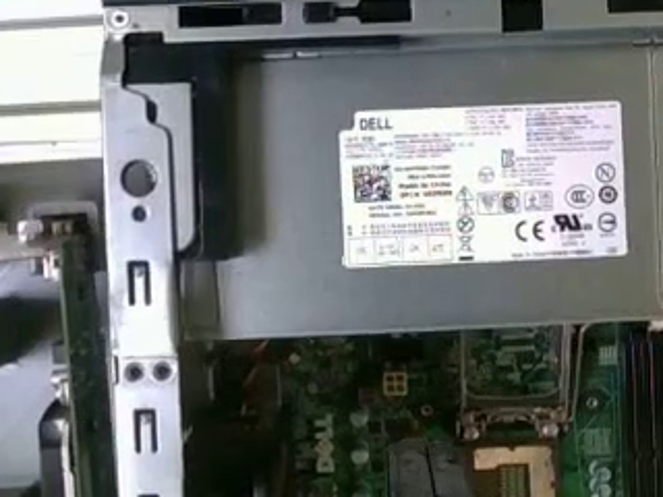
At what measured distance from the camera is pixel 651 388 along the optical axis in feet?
1.182

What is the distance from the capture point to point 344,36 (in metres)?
0.212

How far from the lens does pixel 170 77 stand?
0.694 ft

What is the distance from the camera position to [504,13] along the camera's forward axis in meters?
0.210

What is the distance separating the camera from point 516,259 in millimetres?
223

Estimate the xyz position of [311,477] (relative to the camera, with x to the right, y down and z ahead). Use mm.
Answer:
(-9, 103, 373)

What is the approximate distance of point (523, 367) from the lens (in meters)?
0.367

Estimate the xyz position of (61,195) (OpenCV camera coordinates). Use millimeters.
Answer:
(-123, -24, 379)

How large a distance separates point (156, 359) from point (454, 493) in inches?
3.87

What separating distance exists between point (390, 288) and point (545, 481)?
189 mm

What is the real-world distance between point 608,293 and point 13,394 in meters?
0.278

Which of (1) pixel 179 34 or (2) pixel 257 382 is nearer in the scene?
(1) pixel 179 34

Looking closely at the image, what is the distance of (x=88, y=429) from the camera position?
1.043 ft

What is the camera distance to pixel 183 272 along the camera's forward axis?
0.717 ft

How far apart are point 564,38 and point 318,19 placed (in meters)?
0.067

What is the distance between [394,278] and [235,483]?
0.074 m

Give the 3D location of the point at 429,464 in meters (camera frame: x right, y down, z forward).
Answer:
(0.019, 0.041, 0.156)

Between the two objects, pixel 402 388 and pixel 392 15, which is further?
pixel 402 388

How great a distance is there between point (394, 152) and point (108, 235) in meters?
0.078

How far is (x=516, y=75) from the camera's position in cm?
22.0
